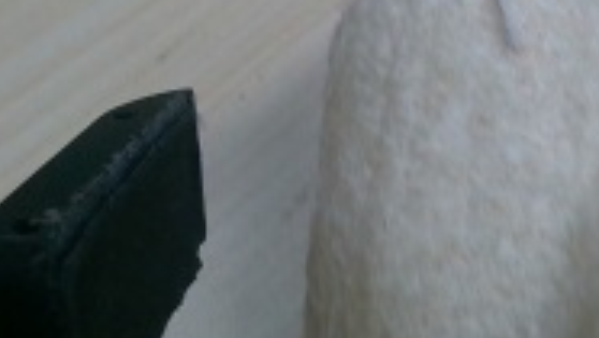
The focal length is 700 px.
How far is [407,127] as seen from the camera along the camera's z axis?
0.389 ft

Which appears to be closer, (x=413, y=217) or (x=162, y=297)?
(x=162, y=297)

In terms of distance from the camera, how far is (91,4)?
0.213 meters

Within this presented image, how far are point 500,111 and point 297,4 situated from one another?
0.326 feet

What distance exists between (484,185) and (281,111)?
88mm

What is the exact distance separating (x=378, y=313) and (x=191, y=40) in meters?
0.120

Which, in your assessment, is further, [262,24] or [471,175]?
[262,24]

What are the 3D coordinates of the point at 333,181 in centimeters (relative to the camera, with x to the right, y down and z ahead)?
(0.6, 0.2, 12.4)

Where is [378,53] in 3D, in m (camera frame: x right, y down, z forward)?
(0.015, -0.021, 0.128)

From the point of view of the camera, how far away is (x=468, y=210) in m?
0.109

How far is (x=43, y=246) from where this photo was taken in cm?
6.8

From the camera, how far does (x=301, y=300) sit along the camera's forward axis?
6.73 inches

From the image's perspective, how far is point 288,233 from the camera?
0.582 feet

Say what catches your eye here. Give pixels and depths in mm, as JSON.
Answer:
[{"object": "fuzzy roll", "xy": [475, 181], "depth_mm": 111}]

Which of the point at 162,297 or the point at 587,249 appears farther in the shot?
the point at 587,249

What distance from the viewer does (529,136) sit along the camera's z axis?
11.3 centimetres

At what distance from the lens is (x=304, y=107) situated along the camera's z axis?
0.620ft

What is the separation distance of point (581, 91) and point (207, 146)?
0.103 m
